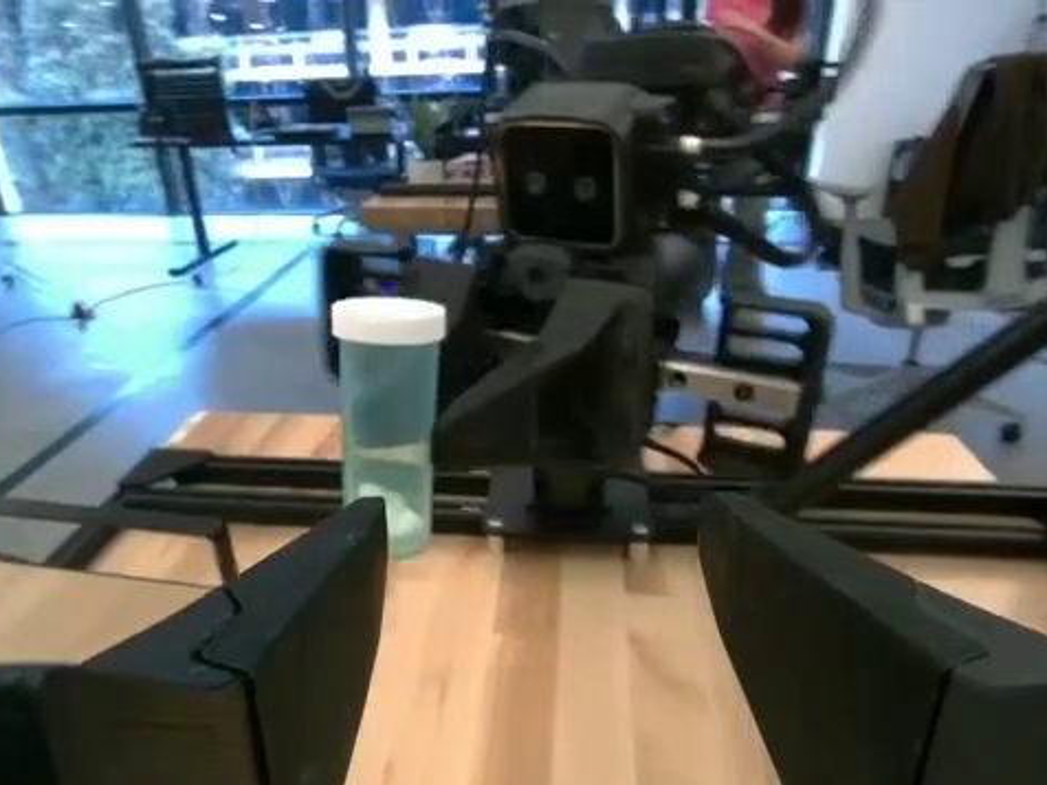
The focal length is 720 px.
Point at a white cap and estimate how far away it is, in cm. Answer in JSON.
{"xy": [372, 319], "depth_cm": 16.0}
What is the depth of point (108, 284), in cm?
373.3
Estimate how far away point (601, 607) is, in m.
0.484
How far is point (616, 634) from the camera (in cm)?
46.3
